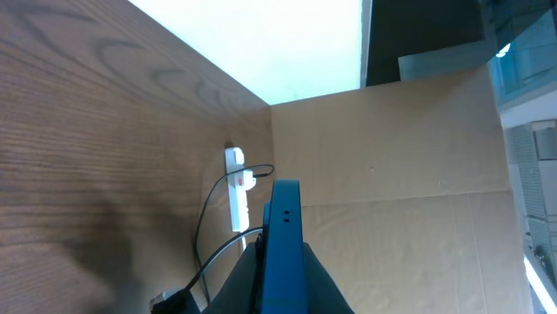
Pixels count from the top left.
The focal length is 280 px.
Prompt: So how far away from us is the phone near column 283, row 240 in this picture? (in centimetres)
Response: 8.2

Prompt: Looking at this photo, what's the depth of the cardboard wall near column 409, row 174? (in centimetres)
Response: 95.4

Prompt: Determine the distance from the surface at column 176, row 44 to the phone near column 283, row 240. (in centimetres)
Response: 56.9

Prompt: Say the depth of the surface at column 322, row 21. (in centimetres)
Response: 56.1

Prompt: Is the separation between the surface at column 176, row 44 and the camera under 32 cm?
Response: No.

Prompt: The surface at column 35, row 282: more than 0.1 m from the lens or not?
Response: Yes.

